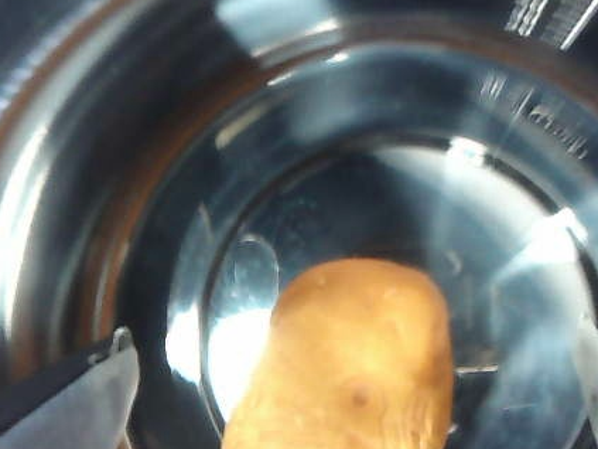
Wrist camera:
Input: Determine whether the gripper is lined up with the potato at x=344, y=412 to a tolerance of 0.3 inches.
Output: No
